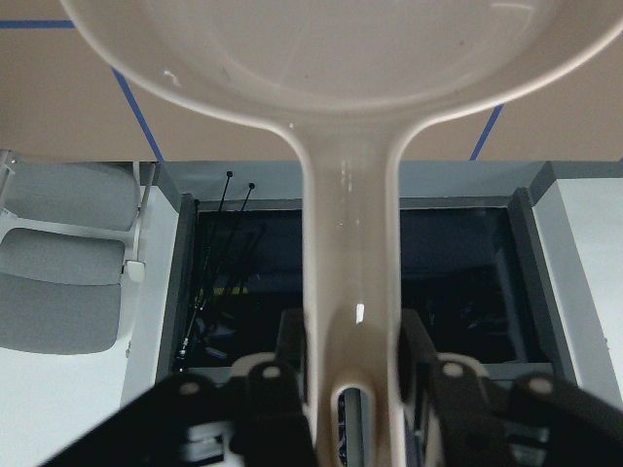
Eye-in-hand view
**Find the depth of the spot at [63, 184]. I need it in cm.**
132.4 cm

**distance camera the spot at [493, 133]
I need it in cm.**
60.8 cm

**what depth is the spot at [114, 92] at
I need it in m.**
0.537 m

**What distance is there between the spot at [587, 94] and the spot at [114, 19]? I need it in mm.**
564 mm

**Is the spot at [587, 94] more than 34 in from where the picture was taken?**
no

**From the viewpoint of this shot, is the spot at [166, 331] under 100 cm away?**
no

